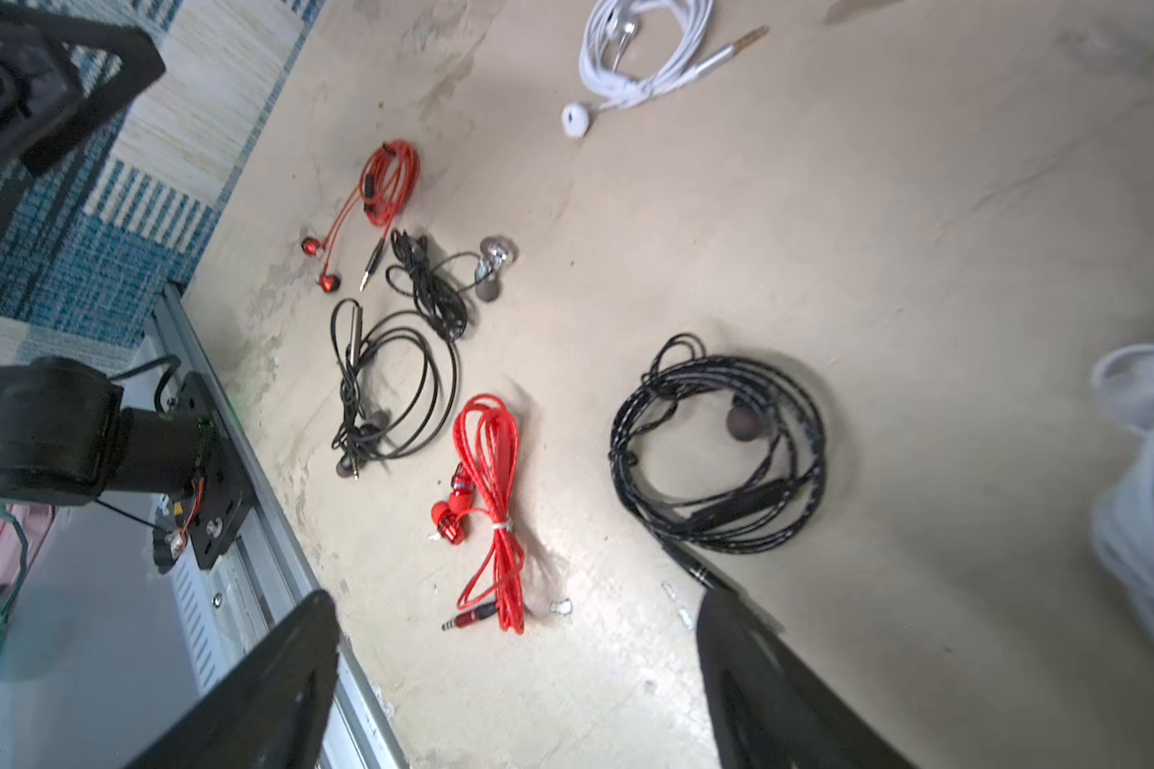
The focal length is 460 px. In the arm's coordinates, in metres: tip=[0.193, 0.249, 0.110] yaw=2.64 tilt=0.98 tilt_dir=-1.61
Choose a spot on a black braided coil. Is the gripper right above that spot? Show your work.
Black braided coil: pixel (721, 444)
Going straight down, the gripper lands at: (668, 593)
Error right in the image ≈ 0.027 m
Error up in the image ≈ 0.050 m
Image right, in the arm's axes = (cos(yaw), sin(yaw)) = (cos(2.64), sin(2.64)) = (-0.877, 0.481)
Image up, in the arm's axes = (-sin(yaw), cos(yaw)) = (-0.481, -0.877)
Move = error right × image right + error up × image up = 0.027 × (-0.877, 0.481) + 0.050 × (-0.481, -0.877) = (-0.048, -0.031) m
Goal = tip + move = (0.193, 0.249) + (-0.048, -0.031) = (0.145, 0.218) m
Length of the move = √((-0.048)² + (-0.031)²) = 0.057 m
Lined up (within 0.02 m)? 0.057 ≥ 0.02, so no
